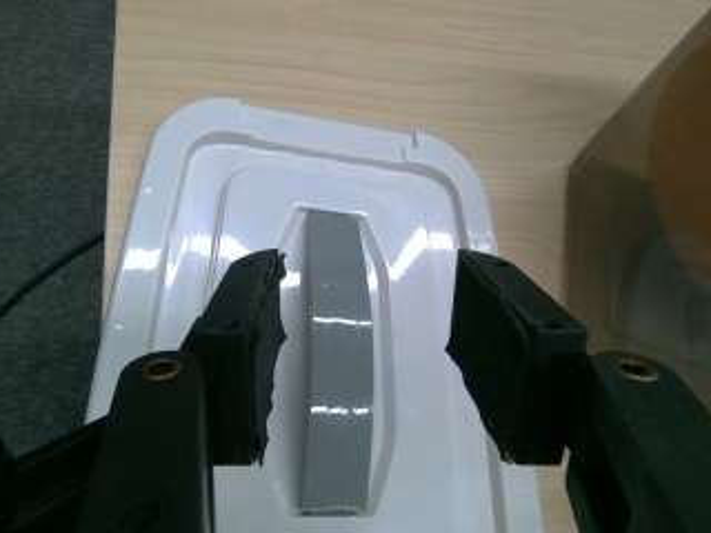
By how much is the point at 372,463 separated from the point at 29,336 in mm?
717

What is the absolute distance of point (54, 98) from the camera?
87.7 cm

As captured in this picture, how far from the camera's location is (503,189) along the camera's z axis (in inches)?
10.96

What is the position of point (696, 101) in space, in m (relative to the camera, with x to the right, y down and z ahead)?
(0.143, -0.069, 0.209)

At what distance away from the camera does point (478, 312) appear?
0.292 ft

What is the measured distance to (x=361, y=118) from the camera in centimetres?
27.0

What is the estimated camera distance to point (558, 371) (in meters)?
0.07

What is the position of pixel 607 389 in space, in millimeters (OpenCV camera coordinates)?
(33, 16, 65)

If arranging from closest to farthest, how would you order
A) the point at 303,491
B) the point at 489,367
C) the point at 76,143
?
the point at 489,367 < the point at 303,491 < the point at 76,143

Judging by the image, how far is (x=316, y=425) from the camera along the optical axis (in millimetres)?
173

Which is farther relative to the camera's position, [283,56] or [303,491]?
[283,56]

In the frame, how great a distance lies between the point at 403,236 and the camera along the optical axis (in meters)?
0.24

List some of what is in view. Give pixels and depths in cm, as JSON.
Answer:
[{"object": "white lid", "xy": [194, 200], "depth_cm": 21.4}]

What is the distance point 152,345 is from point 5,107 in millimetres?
924

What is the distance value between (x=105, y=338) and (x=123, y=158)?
87 mm

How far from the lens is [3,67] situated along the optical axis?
871 millimetres

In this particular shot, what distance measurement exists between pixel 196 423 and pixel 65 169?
3.057 feet

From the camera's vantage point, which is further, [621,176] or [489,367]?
[621,176]
